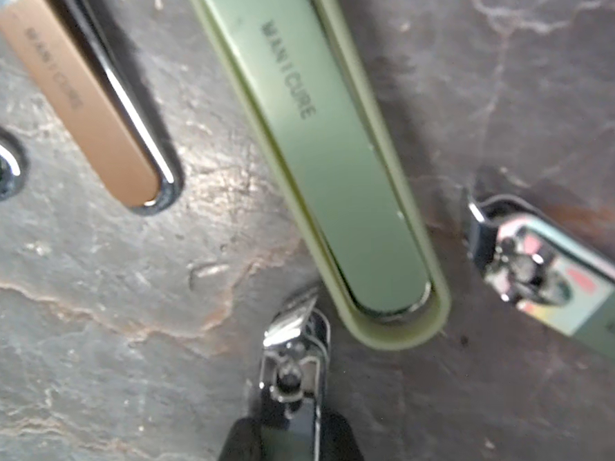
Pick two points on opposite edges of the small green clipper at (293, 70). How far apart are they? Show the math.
Real span ≈ 1.8 cm
Edge pixels: (238, 92), (354, 46)
Apparent span = sqrt((354 - 238)^2 + (92 - 46)^2) = 125 px
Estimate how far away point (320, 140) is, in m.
0.07
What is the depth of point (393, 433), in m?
0.09
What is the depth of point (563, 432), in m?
0.09
